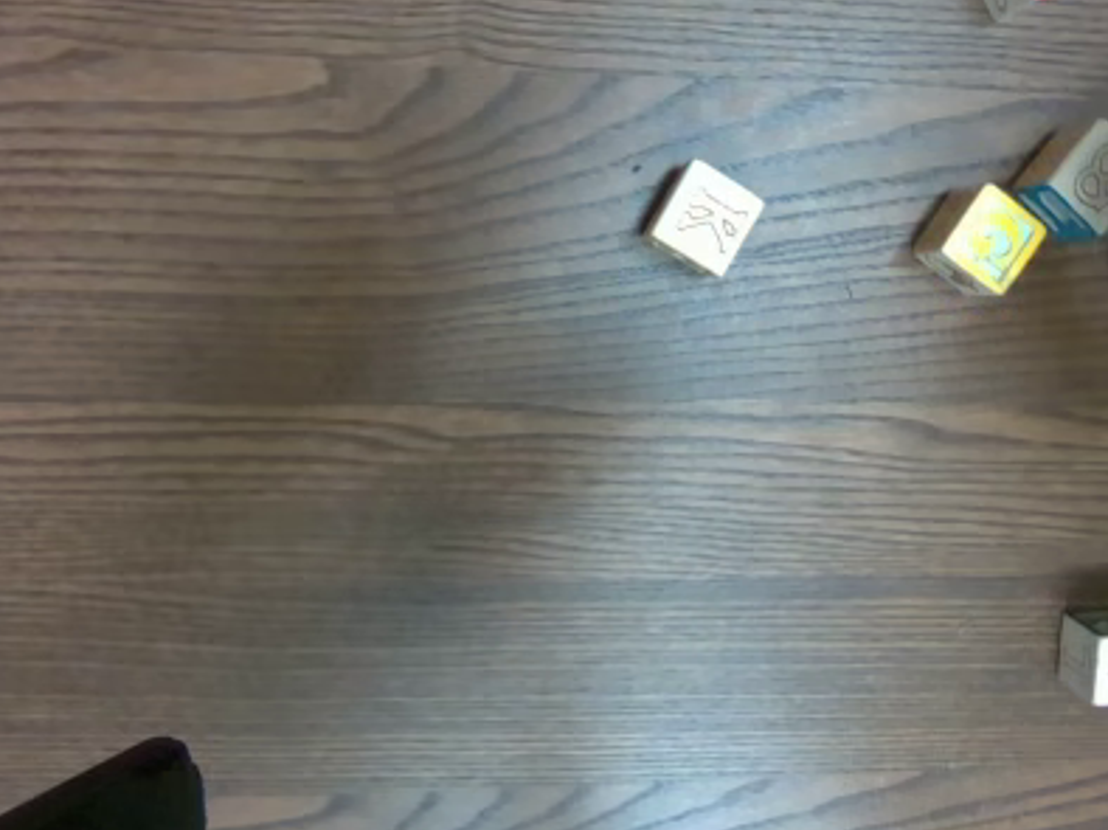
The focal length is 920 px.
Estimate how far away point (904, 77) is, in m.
0.342
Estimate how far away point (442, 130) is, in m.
0.327
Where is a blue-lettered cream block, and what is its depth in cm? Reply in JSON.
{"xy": [1086, 175], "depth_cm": 32.7}
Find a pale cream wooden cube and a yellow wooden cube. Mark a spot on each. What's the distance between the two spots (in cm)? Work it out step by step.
Pale cream wooden cube: pixel (710, 212), depth ≈ 31.5 cm
Yellow wooden cube: pixel (980, 243), depth ≈ 32.7 cm
Offset across the image ≈ 9.8 cm
Depth offset = 32.7 - 31.5 = 1.2 cm
Total distance = sqrt(offset across the image^2 + depth offset^2) = sqrt(9.8^2 + 1.2^2) = 9.9 cm
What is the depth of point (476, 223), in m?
0.335
